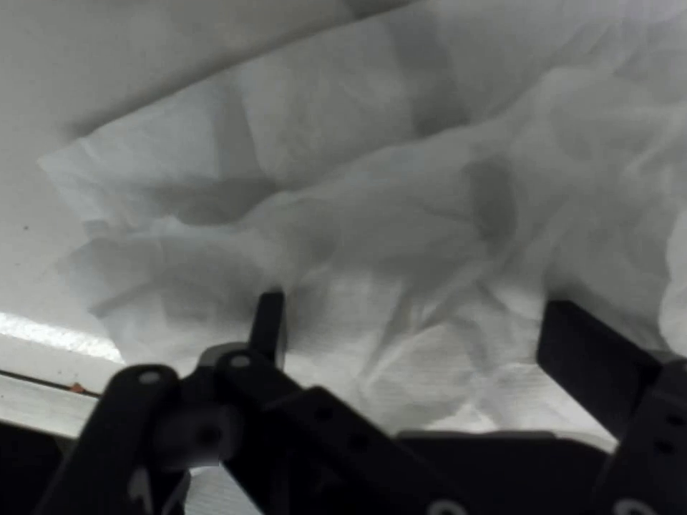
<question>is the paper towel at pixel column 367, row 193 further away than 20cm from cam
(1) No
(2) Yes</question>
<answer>(1) No</answer>
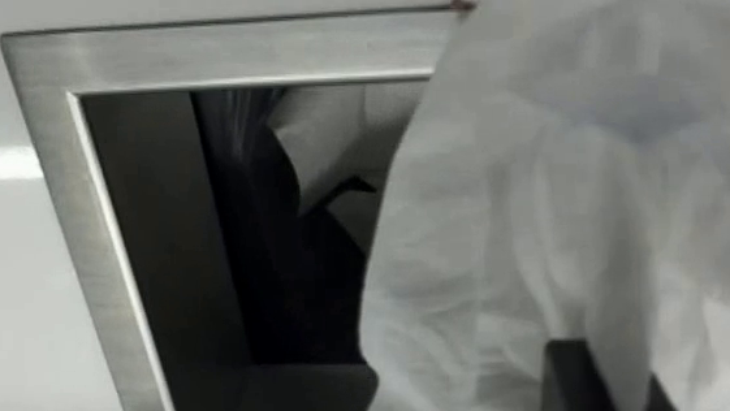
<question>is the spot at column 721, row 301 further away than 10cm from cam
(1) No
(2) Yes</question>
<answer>(2) Yes</answer>
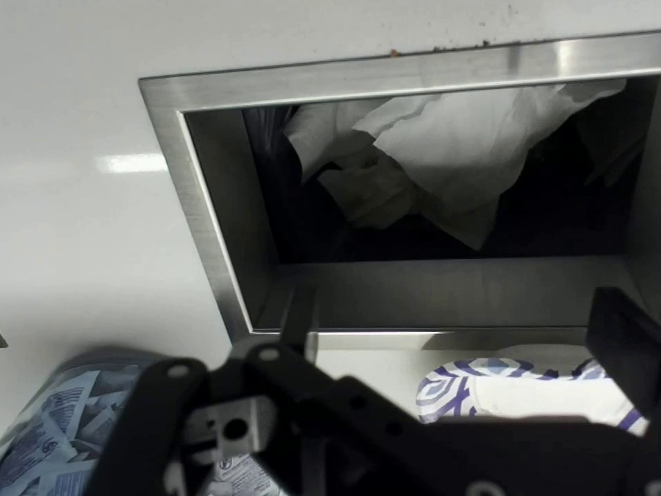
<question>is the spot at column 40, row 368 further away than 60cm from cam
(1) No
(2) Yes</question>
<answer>(1) No</answer>
